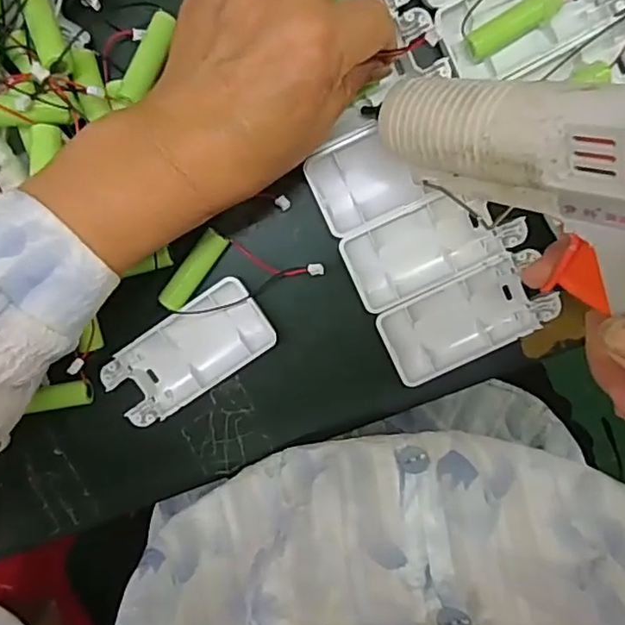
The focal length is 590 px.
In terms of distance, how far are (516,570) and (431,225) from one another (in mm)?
176

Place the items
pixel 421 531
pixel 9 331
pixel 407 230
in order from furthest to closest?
1. pixel 407 230
2. pixel 421 531
3. pixel 9 331

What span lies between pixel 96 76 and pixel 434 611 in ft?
0.97

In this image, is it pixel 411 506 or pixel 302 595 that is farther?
pixel 411 506

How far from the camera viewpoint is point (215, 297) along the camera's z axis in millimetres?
319

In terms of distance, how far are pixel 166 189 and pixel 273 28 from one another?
0.247 feet

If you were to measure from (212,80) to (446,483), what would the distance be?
0.20m

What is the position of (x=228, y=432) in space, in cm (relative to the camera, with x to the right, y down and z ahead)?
(-5.0, 7.1, 34.4)

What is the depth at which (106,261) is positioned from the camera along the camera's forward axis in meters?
0.24

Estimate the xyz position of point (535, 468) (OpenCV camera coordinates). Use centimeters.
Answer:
(9.9, 6.9, 26.2)

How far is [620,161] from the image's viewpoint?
0.659 feet

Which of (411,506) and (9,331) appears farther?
(411,506)

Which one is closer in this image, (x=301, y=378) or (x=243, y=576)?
(x=243, y=576)

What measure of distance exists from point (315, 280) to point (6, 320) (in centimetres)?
16.5

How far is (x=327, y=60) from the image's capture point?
0.23 meters

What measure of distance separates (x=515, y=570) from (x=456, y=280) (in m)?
0.14

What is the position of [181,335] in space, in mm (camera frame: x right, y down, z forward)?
(-75, 13, 334)

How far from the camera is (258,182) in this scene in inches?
10.11

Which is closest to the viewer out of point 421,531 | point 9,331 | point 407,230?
point 9,331

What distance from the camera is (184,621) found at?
238 millimetres

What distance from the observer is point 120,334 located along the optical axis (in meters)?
0.33

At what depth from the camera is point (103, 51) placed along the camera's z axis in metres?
0.30

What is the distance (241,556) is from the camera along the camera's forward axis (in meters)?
0.26
